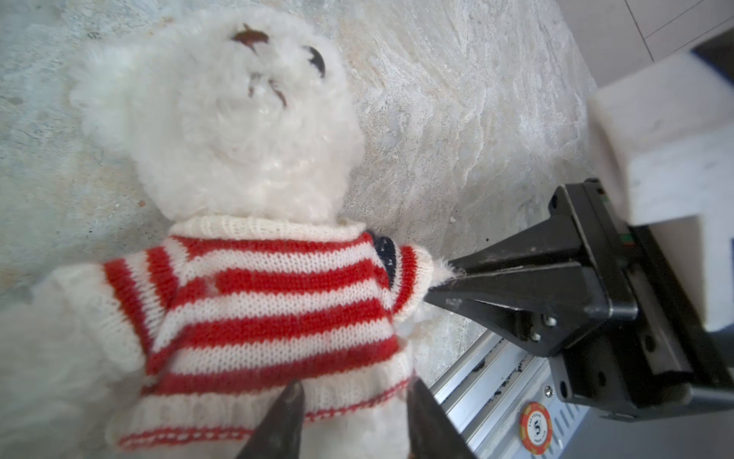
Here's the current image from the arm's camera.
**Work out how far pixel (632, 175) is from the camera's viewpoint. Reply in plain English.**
Looks like 7.2 centimeters.

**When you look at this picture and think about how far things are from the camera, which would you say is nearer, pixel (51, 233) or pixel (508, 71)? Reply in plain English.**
That's pixel (51, 233).

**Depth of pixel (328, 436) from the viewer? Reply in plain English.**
It's 9.9 centimeters away.

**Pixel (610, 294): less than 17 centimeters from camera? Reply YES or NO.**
YES

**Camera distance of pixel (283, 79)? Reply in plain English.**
I'd estimate 10.2 centimeters.

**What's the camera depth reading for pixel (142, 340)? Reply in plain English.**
Its depth is about 9.1 centimeters.

